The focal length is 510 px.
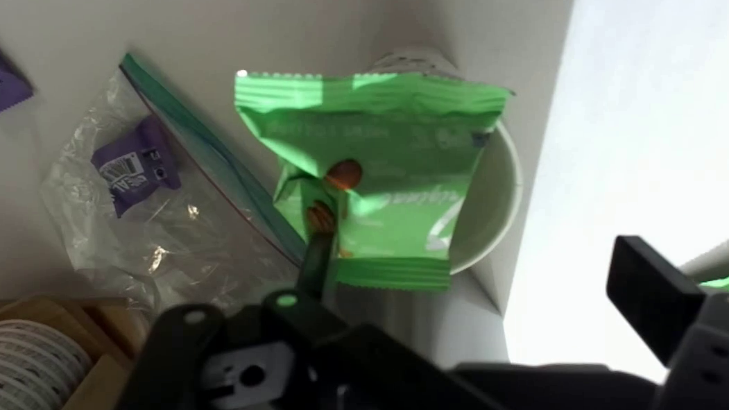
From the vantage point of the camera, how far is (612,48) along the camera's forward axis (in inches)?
10.93

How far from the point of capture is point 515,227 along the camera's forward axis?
337 millimetres

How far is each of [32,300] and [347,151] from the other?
13.08 inches

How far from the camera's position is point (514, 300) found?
0.366 metres

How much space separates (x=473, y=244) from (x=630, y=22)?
6.49 inches

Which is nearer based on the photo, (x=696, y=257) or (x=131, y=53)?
(x=131, y=53)

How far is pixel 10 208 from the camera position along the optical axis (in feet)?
1.220

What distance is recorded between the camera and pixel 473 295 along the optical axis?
1.114ft

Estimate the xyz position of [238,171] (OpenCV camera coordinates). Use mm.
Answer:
(-82, -22, 333)

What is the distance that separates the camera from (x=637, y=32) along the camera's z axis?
0.272 metres

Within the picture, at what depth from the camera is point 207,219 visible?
34.4 cm

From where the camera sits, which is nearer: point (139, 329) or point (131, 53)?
point (131, 53)

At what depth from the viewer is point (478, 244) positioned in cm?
20.4

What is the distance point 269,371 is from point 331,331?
24 millimetres

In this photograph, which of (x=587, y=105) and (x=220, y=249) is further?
(x=220, y=249)

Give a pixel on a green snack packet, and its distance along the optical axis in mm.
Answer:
[406, 218], 164 mm

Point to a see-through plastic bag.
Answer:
(157, 246)

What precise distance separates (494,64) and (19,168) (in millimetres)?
322

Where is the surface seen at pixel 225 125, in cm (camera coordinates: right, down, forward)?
(-8.8, -5.1, 32.3)

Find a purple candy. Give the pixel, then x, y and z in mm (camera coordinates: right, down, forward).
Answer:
(136, 168), at (-141, -23, 319)
